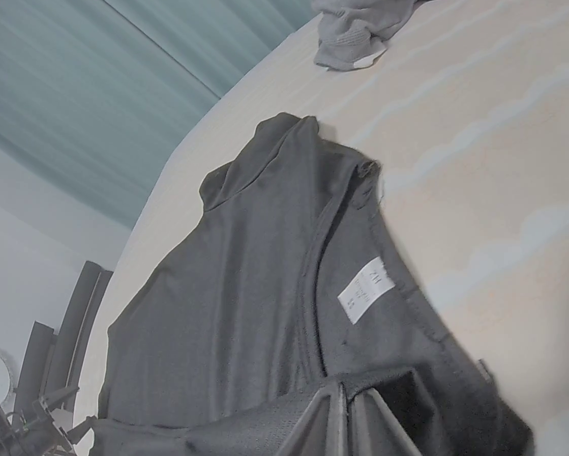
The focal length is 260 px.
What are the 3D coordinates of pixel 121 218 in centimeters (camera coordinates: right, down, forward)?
(-155.3, -11.0, 238.7)

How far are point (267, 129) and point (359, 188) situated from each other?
177 millimetres

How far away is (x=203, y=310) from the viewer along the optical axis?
249 millimetres

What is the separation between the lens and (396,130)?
0.591 ft

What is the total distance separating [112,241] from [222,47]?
193.6 cm

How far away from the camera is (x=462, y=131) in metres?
0.135

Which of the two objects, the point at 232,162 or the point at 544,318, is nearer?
the point at 544,318

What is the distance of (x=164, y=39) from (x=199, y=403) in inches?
67.61

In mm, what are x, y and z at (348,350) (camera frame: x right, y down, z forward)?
(30, 60, 119)

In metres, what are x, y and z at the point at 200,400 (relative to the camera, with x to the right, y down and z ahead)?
(-0.072, 0.132, 0.182)

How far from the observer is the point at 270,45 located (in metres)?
1.280

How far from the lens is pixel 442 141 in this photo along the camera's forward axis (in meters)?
0.142

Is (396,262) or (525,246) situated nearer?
(525,246)

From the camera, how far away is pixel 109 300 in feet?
2.573

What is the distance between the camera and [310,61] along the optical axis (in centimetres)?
46.3

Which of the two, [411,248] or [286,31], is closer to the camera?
[411,248]

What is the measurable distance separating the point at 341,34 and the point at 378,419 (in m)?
0.351

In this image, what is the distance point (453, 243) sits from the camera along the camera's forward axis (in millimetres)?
107

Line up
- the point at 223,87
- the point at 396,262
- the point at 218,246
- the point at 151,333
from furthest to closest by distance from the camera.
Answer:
the point at 223,87 > the point at 151,333 > the point at 218,246 > the point at 396,262

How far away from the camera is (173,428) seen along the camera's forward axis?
0.191 meters

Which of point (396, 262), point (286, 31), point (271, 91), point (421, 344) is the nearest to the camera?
point (421, 344)

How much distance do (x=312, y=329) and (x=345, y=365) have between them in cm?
2.8

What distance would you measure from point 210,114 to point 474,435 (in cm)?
128.3
